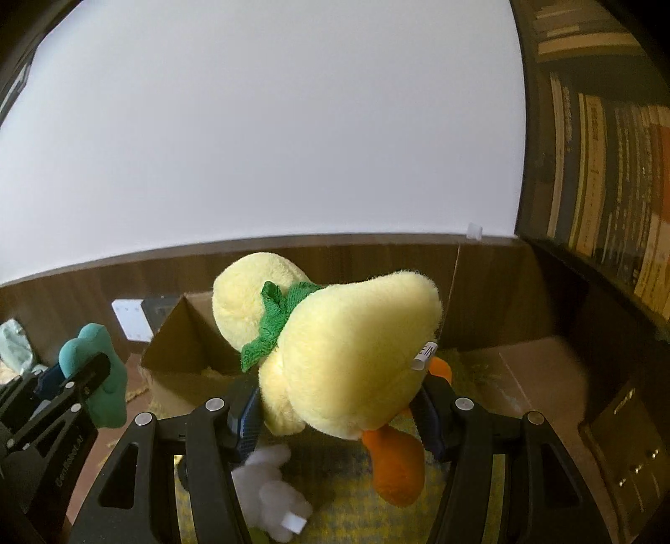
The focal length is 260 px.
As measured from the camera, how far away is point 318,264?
33.7cm

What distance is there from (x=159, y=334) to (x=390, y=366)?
284 millimetres

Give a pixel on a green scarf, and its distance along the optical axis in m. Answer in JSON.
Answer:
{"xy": [272, 322], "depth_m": 0.103}

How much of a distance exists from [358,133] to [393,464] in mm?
345

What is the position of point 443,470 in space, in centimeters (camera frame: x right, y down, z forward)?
(12.6, 22.1, 23.5)

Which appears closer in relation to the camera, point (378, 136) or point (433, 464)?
point (433, 464)

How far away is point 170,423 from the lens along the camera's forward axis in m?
0.064

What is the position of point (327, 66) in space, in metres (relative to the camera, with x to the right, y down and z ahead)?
(-0.015, -0.289, 0.245)

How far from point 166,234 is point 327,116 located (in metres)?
0.304

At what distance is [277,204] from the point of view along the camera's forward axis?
0.338 m

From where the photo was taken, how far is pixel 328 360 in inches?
2.92

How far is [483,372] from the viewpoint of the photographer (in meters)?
0.379

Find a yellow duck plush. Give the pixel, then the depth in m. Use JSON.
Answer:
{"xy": [348, 347], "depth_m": 0.074}

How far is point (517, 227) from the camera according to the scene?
35.9cm

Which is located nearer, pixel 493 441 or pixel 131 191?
pixel 493 441

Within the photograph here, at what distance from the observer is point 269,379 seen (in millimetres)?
87

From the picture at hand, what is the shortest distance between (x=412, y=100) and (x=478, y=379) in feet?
1.434

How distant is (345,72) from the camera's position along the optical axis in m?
0.250

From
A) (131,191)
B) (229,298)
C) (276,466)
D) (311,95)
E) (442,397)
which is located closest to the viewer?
(442,397)
